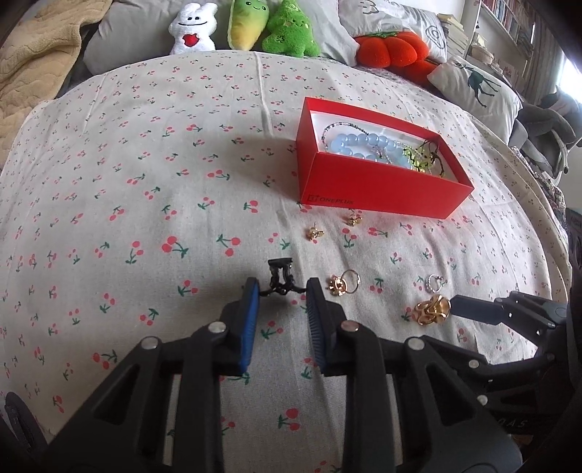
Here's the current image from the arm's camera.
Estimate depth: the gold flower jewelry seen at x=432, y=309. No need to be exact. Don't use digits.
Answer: One hundred twenty-seven millimetres.
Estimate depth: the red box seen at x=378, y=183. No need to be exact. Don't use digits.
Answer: One hundred sixty-seven millimetres.
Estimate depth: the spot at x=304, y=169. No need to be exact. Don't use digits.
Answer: One hundred eighty-one millimetres.
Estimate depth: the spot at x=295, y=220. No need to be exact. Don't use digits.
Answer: One hundred seventy-one millimetres.
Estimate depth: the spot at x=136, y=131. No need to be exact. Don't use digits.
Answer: Two hundred seven millimetres.
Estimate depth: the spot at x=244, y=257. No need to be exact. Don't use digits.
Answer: One hundred forty-two millimetres.
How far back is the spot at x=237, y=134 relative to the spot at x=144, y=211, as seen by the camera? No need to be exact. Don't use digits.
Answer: Seventy-three millimetres.
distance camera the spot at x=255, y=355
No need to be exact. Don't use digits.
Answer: One hundred nine millimetres.
